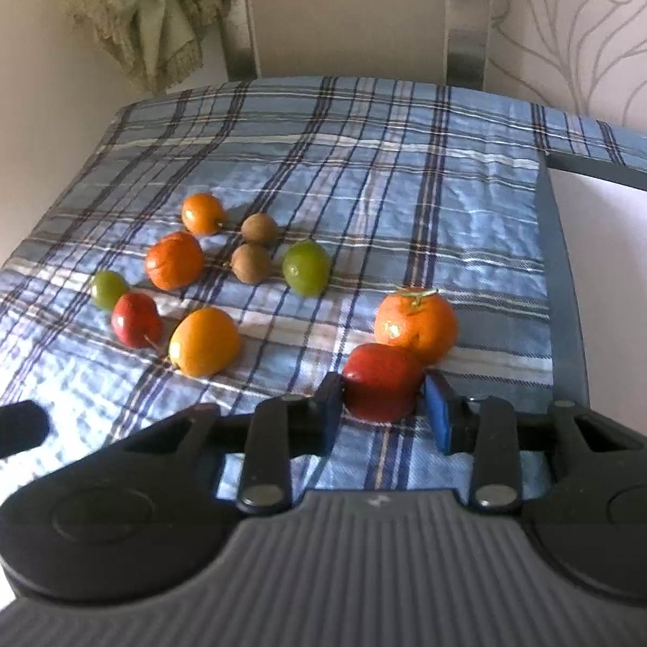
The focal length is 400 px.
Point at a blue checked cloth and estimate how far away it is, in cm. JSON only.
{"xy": [414, 182], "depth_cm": 31.2}
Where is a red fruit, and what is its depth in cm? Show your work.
Pixel: (381, 376)
Edges: (375, 421), (387, 345)
Apparent size = √((387 − 375)² + (421 − 345)²) = 77 px
Actual size ≈ 2.8 cm
Distance from the camera = focal length × actual size ÷ apparent size = 400 × 2.8 ÷ 77 = 14.5 cm
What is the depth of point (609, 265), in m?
0.237
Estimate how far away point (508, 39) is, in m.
0.474
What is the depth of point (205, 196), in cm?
26.4
